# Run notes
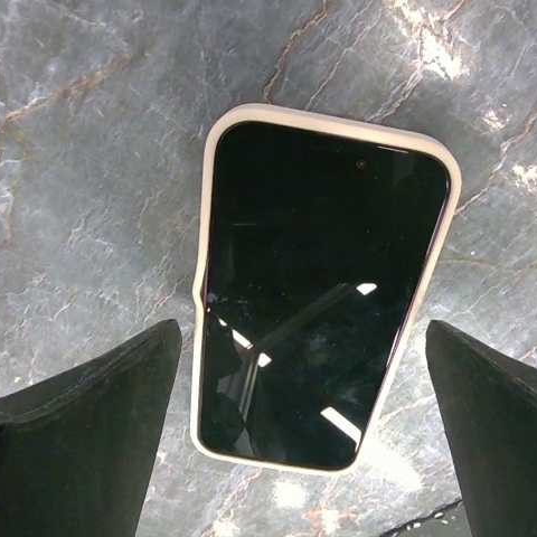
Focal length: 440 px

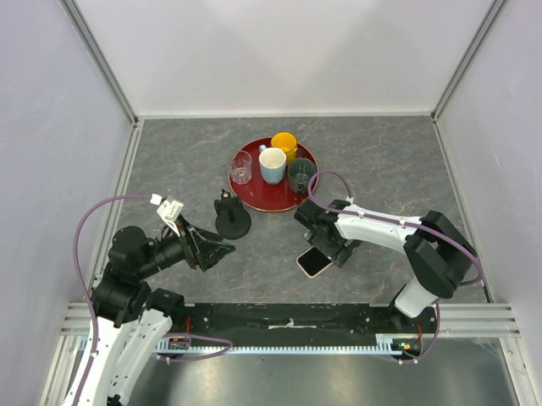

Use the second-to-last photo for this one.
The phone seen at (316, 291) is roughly 7.5 cm across.
